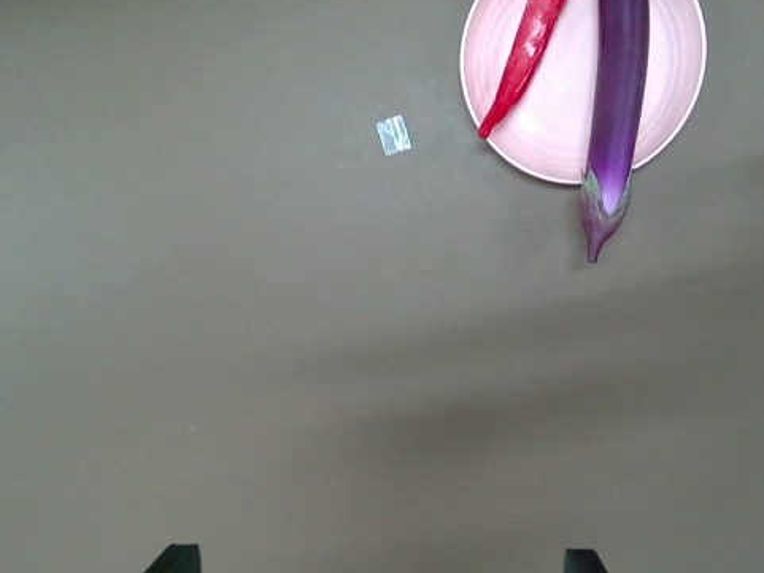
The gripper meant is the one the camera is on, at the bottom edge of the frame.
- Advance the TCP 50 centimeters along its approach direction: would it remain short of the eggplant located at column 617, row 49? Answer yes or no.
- No.
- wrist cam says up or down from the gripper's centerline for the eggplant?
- Up.
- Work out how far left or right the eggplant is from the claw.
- Right by 16.0 centimeters.
